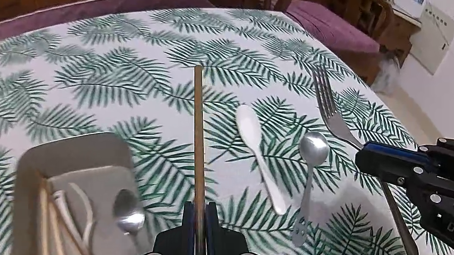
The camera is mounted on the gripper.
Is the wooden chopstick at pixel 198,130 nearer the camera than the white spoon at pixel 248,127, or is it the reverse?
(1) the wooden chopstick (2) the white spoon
1
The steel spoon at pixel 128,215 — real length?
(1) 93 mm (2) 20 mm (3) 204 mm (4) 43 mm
4
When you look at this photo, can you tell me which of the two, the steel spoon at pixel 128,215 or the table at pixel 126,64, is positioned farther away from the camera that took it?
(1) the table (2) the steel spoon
1
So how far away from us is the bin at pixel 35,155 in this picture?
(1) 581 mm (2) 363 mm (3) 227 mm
3
